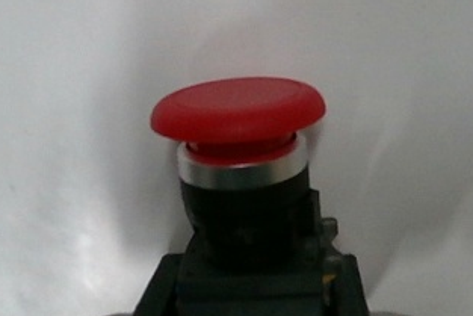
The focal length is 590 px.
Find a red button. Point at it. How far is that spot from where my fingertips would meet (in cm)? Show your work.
Where the fingertips would meet: pixel (258, 285), depth ≈ 16.4 cm
Red button: pixel (241, 118), depth ≈ 13.8 cm
Forward = object depth − fingertip depth = 13.8 − 16.4 = -2.6 cm
Right of the fingertips ≈ -0.2 cm
Down from the fingertips ≈ -4.9 cm
Distance = √(forward² + right² + down²) = √((-2.6)² + (-0.2)² + (-4.9)²) = 5.6 cm
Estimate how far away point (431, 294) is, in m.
0.19
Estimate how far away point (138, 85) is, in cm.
16.9
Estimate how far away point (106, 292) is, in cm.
18.1
